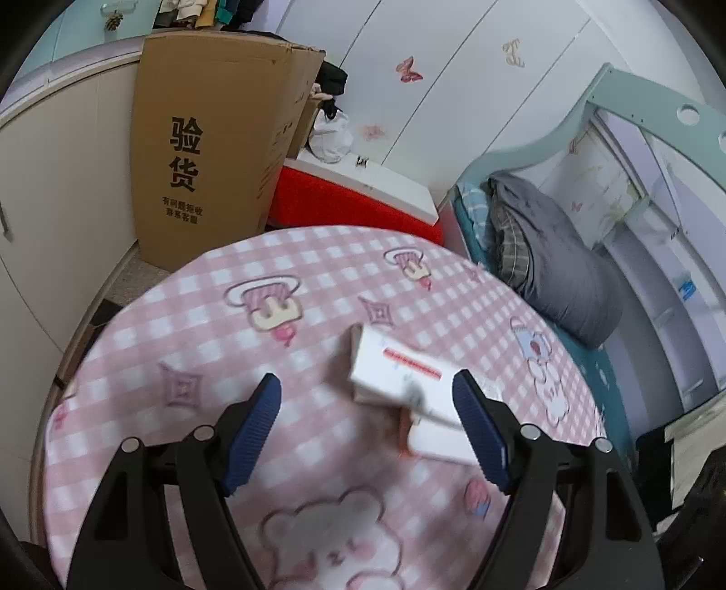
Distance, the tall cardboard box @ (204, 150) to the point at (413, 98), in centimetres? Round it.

93

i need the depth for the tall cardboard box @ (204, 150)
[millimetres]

538

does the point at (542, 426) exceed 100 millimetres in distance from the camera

yes

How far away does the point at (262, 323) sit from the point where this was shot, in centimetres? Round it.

16

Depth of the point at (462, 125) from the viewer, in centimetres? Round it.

106

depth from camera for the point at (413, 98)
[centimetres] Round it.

99

